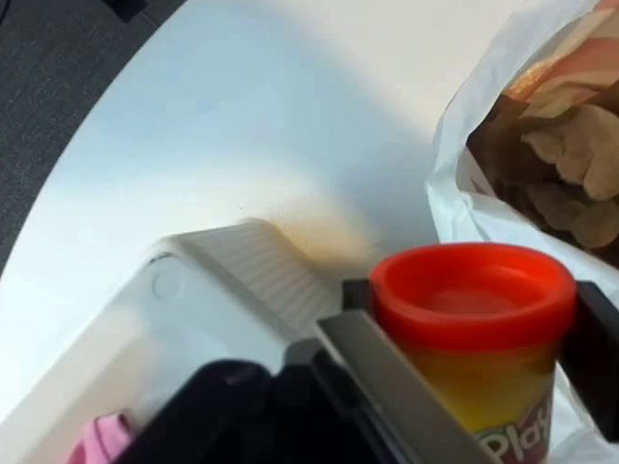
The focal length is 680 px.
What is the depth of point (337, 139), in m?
0.448
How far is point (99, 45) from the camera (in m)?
1.229
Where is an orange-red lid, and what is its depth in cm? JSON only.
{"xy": [476, 295], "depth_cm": 16.3}
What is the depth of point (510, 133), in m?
0.381
